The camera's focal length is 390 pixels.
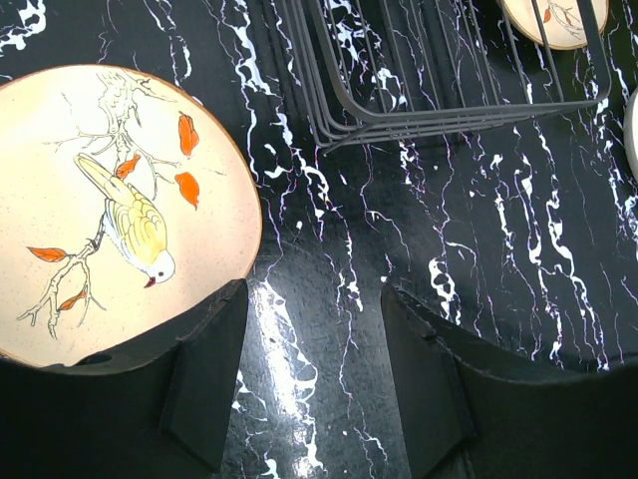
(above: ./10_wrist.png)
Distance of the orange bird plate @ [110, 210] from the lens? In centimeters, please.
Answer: 27.1
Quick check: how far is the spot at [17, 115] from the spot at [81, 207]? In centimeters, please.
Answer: 6.7
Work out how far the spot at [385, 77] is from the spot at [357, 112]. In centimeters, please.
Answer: 17.8
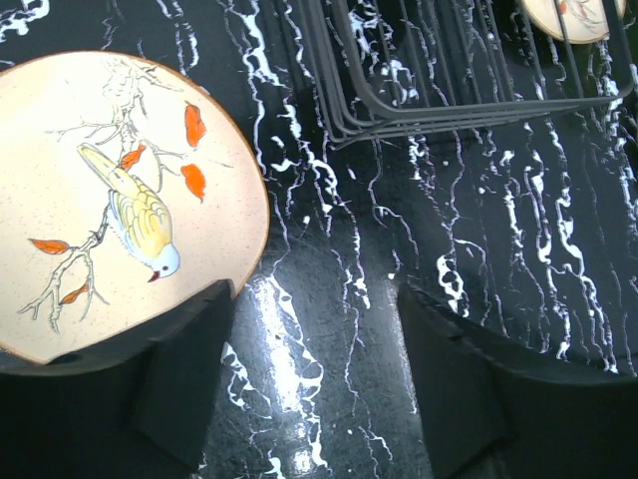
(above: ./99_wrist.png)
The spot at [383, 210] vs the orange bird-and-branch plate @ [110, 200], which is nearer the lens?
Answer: orange bird-and-branch plate @ [110, 200]
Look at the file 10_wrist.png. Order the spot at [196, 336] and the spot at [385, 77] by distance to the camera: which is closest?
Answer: spot at [196, 336]
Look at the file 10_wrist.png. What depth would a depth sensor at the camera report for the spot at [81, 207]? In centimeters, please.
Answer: 26.5
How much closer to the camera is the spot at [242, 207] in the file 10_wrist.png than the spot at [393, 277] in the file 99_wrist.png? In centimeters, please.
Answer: 5.4
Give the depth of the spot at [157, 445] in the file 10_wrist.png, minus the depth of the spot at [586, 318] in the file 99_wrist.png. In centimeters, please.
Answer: -35.5
